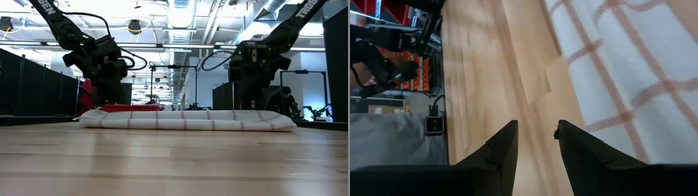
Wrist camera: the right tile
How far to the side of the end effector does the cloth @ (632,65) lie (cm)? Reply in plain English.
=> Roughly 7.5 cm to the right for the cloth @ (632,65).
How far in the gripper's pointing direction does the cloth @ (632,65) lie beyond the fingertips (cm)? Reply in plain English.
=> About 4.0 cm, forward only.
